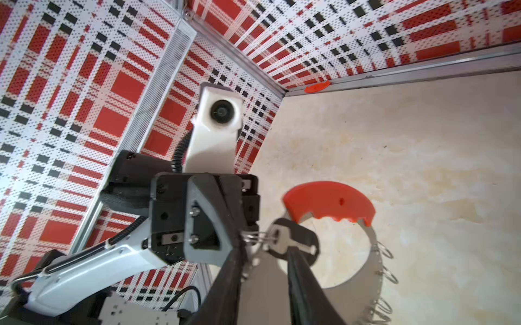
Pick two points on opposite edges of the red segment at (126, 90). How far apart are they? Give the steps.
True size ≈ 6.5 cm
Opposite edges: (123, 97), (132, 78)
Apparent size = √((132 − 123)² + (97 − 78)²) = 21 px
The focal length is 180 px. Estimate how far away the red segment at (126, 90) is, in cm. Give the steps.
Distance from the camera = focal length × true size / apparent size = 180 × 6.5 / 21 = 55.7 cm
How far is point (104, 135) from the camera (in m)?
0.578
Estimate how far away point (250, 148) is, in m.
0.818
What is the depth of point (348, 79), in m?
0.521
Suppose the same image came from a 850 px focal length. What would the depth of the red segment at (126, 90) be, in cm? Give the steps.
Distance from the camera = focal length × true size / apparent size = 850 × 6.5 / 21 = 263.1 cm
